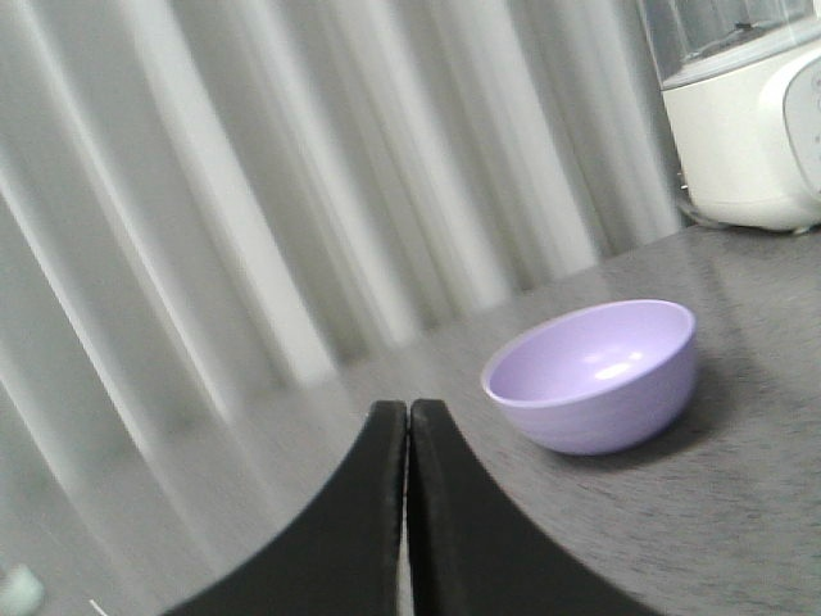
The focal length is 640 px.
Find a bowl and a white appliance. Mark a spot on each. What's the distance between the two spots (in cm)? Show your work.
Bowl: at (583, 368), depth ≈ 45.4 cm
White appliance: at (736, 60), depth ≈ 57.3 cm
Gap in the image plane ≈ 30.9 cm
Depth gap = 57.3 - 45.4 = 11.9 cm
Straight-line distance = sqrt(gap in the image plane^2 + depth gap^2) = sqrt(30.9^2 + 11.9^2) = 33.1 cm
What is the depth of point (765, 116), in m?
0.56
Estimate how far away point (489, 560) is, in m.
0.07
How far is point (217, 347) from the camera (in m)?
0.85
